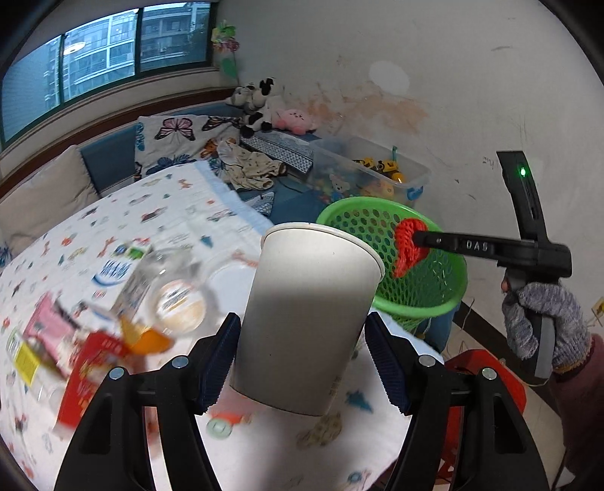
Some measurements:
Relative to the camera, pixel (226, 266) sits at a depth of 0.293 m.
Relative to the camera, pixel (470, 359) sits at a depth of 0.429 m.
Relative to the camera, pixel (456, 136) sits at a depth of 0.663 m.
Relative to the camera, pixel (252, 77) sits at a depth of 1.227 m.
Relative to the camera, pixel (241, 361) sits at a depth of 0.097 m.
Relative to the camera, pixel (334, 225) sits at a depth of 0.412 m.
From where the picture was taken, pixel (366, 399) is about 0.190 m away.
